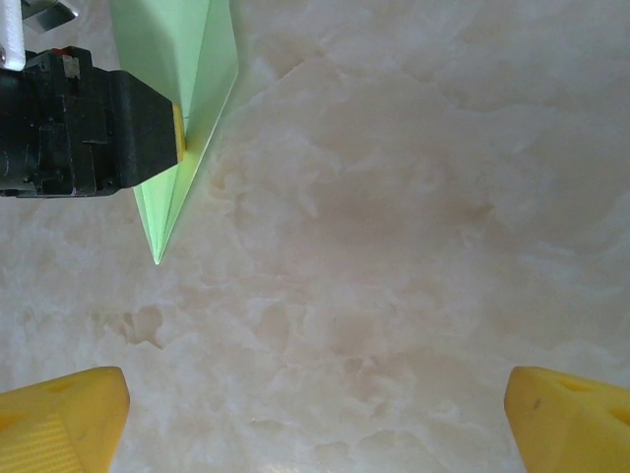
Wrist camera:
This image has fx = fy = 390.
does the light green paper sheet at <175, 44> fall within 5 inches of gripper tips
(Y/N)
N
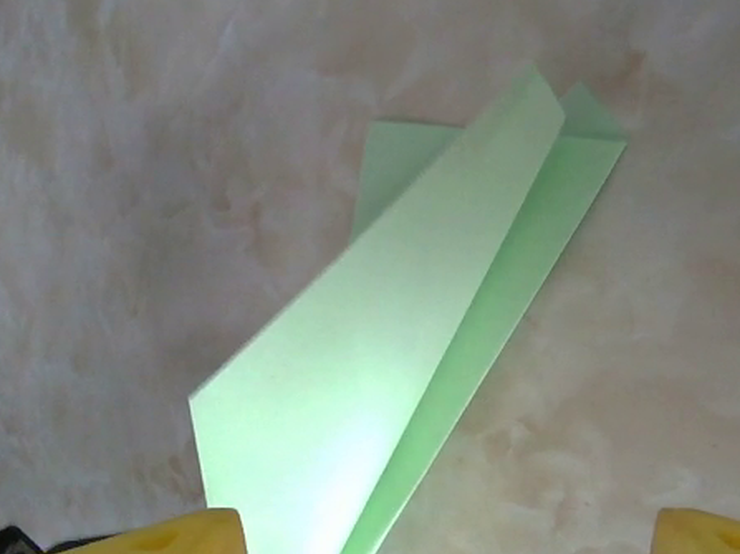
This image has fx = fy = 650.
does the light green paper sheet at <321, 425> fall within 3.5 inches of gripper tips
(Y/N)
Y
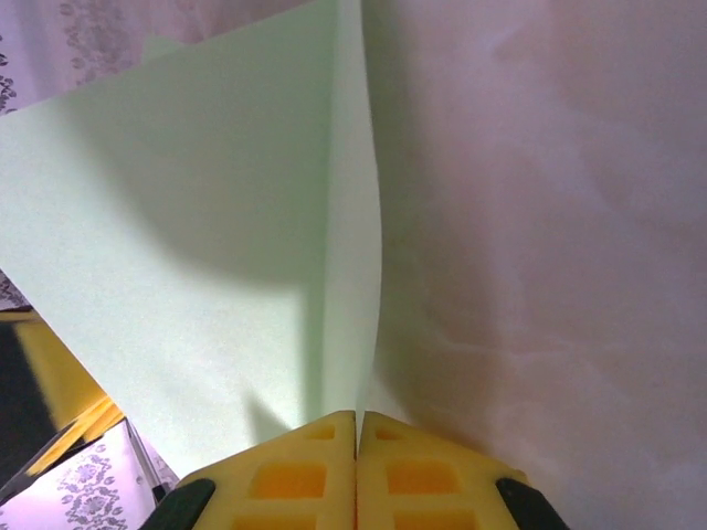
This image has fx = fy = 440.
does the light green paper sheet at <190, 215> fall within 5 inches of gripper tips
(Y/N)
Y
